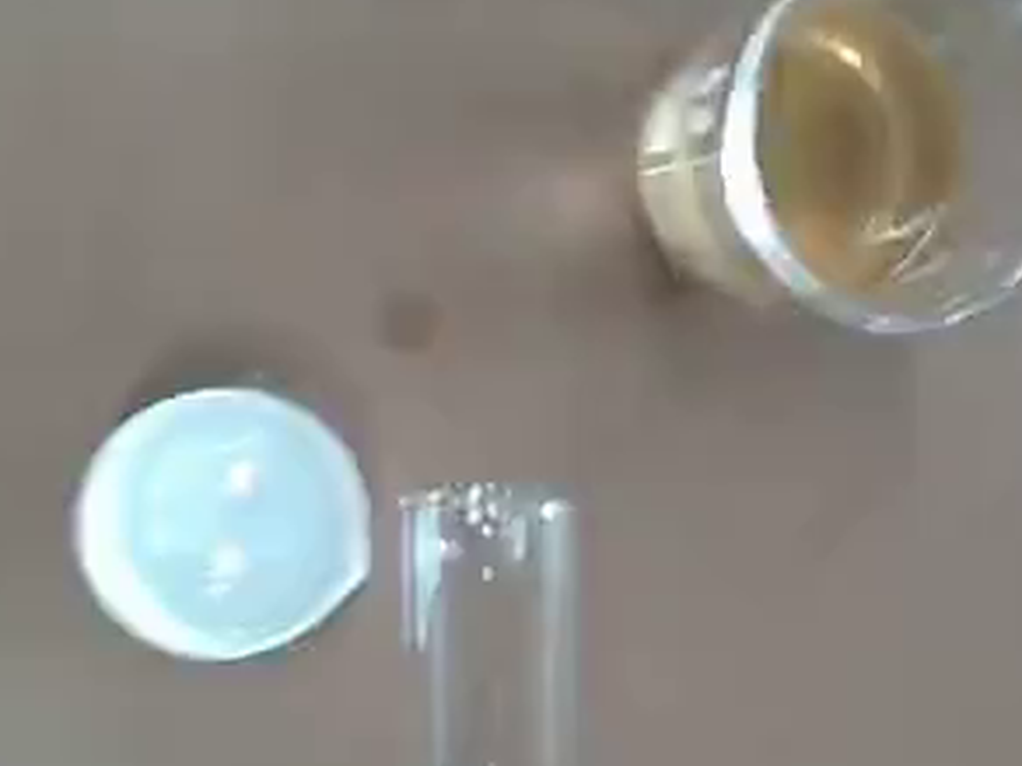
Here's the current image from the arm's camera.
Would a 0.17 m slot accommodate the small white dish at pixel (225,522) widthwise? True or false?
True.

